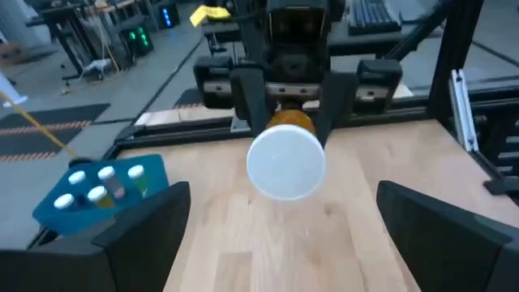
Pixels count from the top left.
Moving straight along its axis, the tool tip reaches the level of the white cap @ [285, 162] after 38mm.
